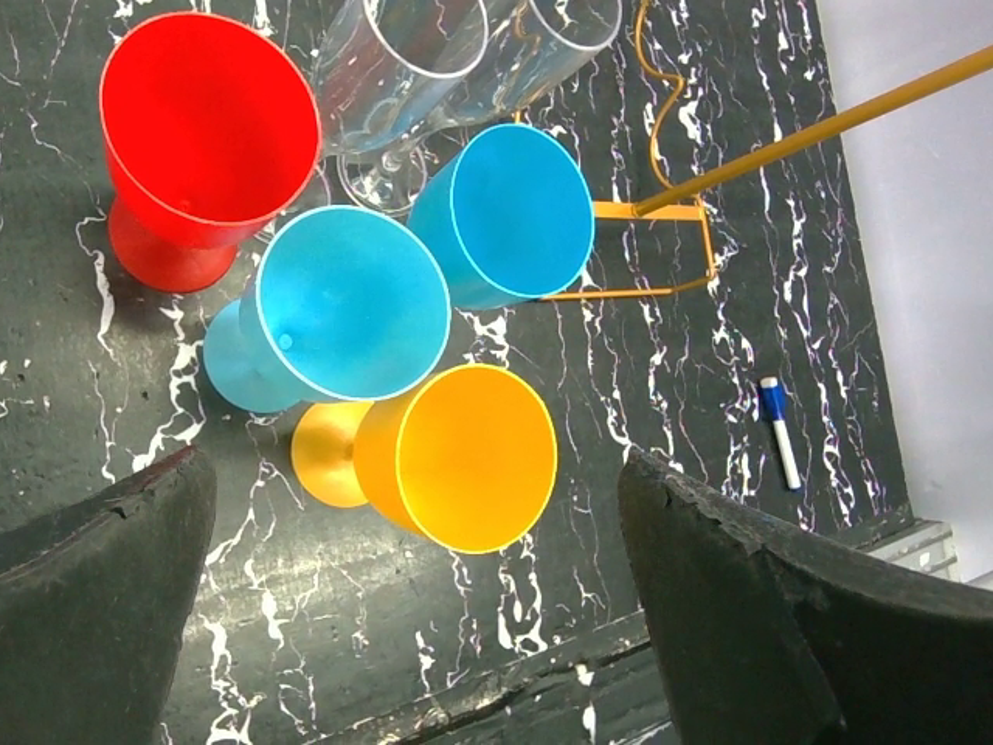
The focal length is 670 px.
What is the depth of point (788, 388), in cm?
64.9
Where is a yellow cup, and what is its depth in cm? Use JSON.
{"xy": [439, 453], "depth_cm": 36.1}
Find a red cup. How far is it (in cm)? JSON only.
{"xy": [207, 100], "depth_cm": 29.8}
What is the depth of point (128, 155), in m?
0.311
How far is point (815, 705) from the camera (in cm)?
7.4
